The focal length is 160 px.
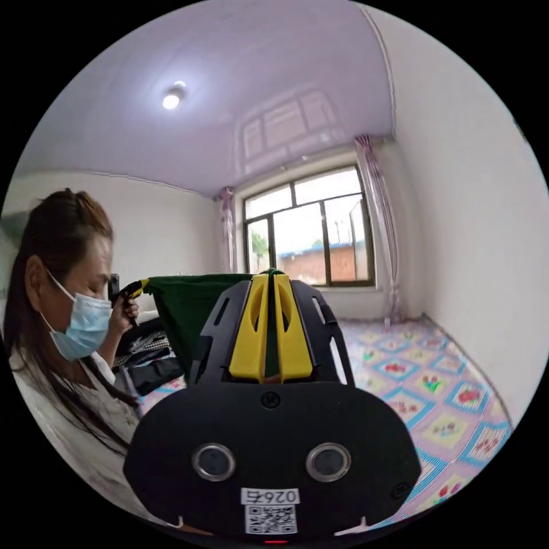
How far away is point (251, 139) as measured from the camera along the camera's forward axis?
182.5 centimetres

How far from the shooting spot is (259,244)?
11.066 feet

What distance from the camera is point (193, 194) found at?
3.146 meters

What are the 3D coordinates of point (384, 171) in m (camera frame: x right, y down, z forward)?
(1.521, -1.467, 1.613)

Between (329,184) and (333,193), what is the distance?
0.178m

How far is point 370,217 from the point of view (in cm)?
199.5

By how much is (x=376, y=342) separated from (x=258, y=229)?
115.85 inches

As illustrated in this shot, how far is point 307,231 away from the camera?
9.027 ft

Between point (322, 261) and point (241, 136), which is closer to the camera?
point (241, 136)

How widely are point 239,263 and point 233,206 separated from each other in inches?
49.84

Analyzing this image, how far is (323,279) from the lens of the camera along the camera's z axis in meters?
2.676

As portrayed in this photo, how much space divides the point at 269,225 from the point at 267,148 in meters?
1.465

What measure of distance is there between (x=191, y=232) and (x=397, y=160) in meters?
3.932

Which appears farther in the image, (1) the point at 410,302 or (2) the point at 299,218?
(2) the point at 299,218

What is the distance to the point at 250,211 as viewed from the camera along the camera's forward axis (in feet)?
11.315

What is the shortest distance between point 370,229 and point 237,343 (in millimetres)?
2616

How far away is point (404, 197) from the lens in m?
1.549

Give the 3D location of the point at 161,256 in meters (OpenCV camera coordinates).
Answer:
(-2.184, -0.421, 2.677)

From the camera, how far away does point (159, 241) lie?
263.2 centimetres

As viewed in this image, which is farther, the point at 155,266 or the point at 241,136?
the point at 155,266

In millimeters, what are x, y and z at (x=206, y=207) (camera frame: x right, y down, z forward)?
(-1595, -1663, 3426)
